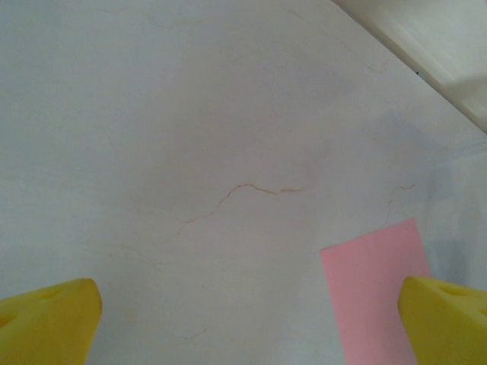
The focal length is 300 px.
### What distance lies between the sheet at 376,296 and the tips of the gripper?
26.3 cm

